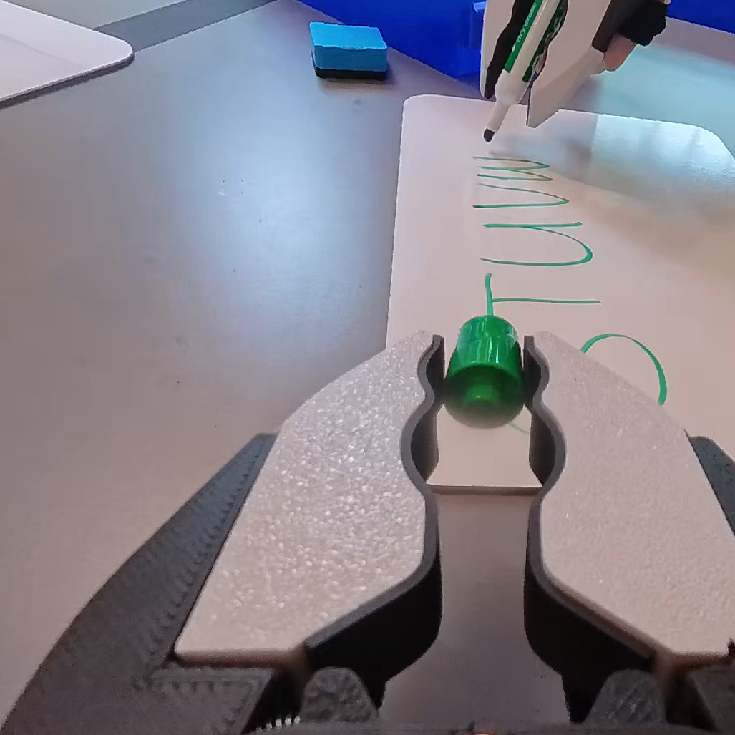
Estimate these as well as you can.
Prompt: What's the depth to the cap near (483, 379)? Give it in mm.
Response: approx. 119 millimetres

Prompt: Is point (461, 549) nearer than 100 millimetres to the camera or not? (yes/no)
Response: no

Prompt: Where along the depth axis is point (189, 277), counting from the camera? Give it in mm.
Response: approx. 268 millimetres

